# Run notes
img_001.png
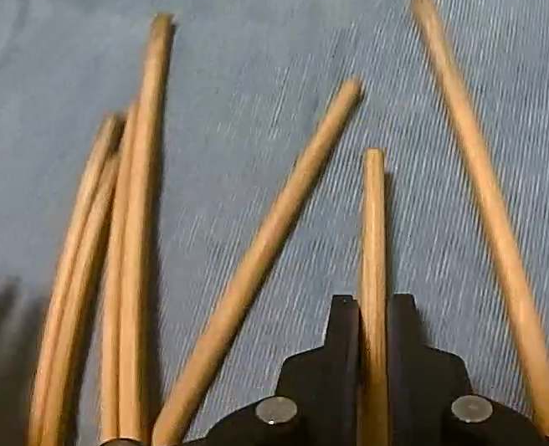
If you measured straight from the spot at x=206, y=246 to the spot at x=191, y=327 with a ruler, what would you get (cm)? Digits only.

2.5

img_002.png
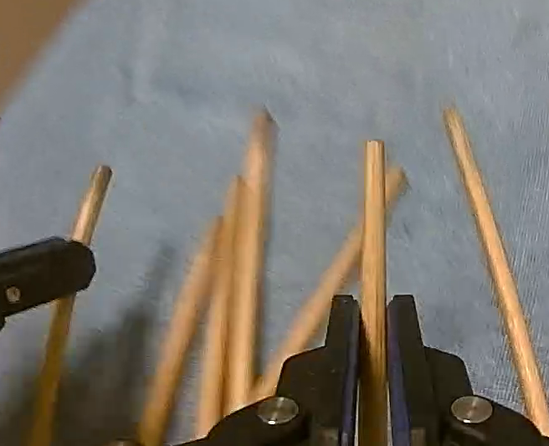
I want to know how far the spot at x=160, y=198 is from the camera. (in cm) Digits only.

25.1

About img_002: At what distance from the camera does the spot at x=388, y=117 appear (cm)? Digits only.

22.5

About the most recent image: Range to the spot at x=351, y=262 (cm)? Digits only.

19.7

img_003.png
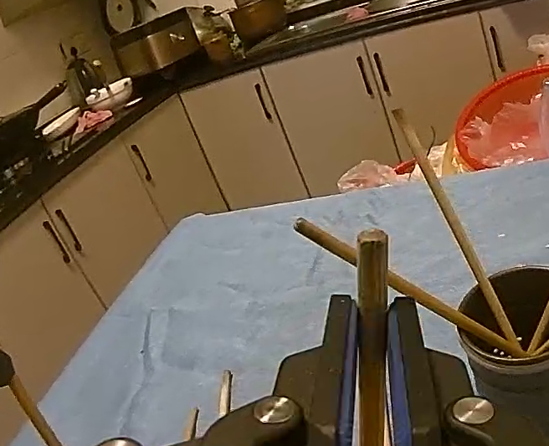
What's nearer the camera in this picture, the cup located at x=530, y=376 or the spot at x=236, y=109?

cup located at x=530, y=376

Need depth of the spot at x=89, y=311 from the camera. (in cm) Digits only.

136.5

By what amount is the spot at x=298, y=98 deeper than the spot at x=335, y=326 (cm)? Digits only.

156.9

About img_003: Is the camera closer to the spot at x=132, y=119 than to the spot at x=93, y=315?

nope

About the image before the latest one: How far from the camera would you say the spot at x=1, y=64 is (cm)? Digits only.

91.4

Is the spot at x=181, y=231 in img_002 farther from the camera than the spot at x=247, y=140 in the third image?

nope

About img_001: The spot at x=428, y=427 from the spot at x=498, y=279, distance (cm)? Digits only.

6.0

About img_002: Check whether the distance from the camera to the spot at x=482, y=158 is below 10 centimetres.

nope

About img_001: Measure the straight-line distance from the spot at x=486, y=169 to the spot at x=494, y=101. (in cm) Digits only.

2.4

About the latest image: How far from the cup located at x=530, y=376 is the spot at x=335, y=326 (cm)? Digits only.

19.9

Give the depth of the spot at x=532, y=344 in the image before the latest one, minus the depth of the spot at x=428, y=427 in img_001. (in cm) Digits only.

8.1

